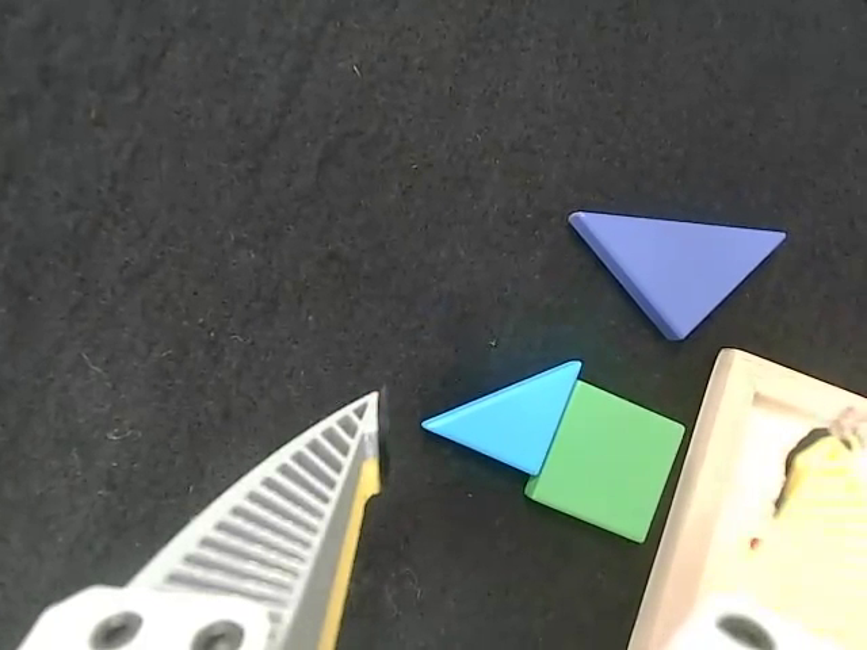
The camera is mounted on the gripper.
Suppose the left side of the image were blacked out. Would the green square be hidden?
(a) yes
(b) no
(b)
If the robot turns its camera a little to the left, does the blue triangle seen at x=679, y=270 move toward the middle of the view?
(a) yes
(b) no
(b)
